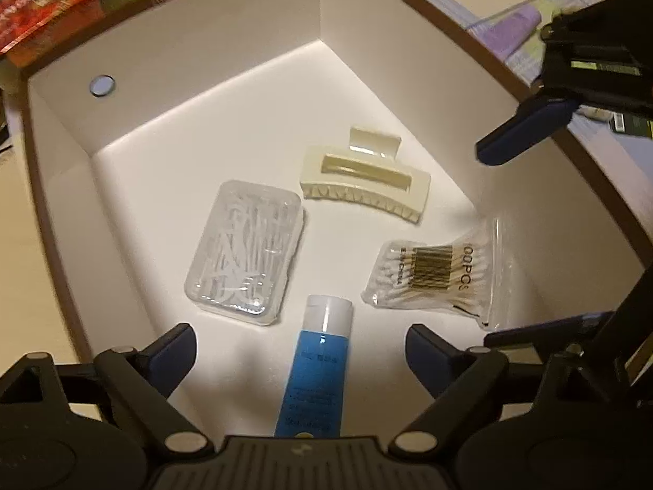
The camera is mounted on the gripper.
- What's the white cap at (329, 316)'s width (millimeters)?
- Approximately 28 mm.
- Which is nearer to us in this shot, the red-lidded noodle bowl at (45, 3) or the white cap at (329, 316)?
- That's the white cap.
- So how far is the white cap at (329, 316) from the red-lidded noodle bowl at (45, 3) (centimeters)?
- approx 37.0 cm
